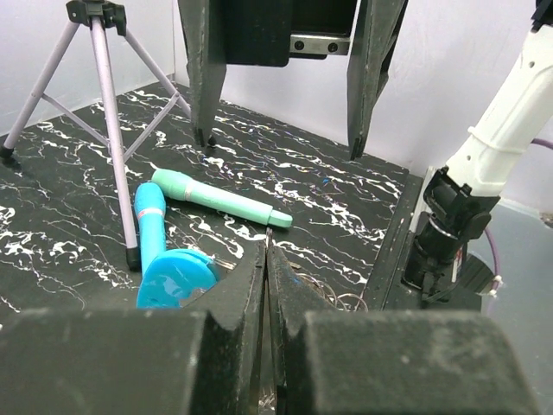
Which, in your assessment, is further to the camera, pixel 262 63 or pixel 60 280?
pixel 60 280

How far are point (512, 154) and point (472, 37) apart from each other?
13.17 inches

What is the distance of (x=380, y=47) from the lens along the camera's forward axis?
0.465 ft

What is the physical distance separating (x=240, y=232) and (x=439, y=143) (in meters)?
0.500

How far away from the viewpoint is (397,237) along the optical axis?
584 mm

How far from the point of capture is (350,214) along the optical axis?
0.607 metres

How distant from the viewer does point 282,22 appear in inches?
7.27

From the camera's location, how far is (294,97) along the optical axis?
834mm

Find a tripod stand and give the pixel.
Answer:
(108, 130)

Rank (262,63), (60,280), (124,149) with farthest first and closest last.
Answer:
(124,149), (60,280), (262,63)

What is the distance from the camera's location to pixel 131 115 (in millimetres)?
766

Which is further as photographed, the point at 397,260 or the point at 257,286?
the point at 397,260

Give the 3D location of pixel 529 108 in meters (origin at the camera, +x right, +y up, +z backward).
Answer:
(0.282, 0.111, -0.364)

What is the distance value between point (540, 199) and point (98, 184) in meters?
0.871

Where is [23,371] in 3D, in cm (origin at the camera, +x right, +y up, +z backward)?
(-2.2, -1.4, -3.0)

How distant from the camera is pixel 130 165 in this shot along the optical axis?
0.619 m

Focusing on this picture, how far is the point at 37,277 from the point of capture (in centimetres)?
41.6

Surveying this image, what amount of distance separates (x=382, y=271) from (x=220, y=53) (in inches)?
17.22
